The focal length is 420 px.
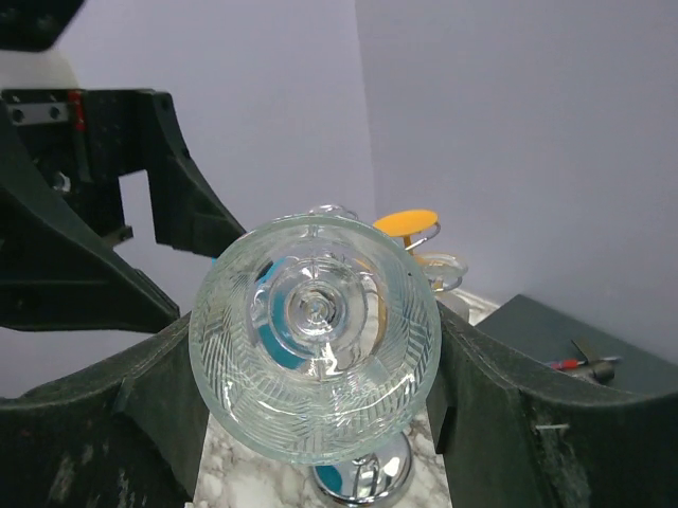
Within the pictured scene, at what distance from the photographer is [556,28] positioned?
579 millimetres

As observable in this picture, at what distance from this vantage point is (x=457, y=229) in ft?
2.848

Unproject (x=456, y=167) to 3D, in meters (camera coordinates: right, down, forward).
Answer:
(0.221, -0.174, 0.806)

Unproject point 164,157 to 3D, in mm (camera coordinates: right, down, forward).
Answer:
(-109, -62, 255)

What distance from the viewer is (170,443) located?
98mm

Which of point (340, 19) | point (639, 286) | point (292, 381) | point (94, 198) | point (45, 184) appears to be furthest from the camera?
point (340, 19)

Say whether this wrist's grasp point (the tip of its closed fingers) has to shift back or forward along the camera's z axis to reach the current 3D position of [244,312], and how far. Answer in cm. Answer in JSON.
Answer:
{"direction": "back", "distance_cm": 3.6}

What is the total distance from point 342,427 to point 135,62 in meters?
0.657

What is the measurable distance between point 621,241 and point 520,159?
0.203 metres

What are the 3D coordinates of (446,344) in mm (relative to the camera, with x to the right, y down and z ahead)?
(29, 24, 115)

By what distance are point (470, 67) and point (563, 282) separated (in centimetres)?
40.7

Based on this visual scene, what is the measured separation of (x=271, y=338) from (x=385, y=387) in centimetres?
3.4

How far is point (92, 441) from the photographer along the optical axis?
0.069 m

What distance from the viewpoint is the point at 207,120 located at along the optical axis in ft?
2.257

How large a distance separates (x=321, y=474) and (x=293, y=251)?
543mm

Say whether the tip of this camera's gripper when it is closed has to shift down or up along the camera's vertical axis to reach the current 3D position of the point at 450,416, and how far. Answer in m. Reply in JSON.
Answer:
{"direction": "down", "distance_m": 0.025}

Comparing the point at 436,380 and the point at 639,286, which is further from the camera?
the point at 639,286

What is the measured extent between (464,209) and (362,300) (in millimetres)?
764

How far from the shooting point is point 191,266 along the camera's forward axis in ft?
2.444

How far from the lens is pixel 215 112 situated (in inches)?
27.31

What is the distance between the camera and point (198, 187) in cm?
25.6

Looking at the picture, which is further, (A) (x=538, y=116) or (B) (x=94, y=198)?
(A) (x=538, y=116)

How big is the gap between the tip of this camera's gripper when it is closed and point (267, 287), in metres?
0.039

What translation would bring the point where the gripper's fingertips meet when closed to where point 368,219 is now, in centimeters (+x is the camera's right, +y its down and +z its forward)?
(6.9, -11.1, 87.2)

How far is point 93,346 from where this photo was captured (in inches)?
26.62

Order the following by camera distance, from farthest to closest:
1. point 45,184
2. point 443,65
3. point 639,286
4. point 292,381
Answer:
point 443,65 > point 639,286 > point 45,184 > point 292,381

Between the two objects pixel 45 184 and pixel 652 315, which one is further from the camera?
pixel 652 315
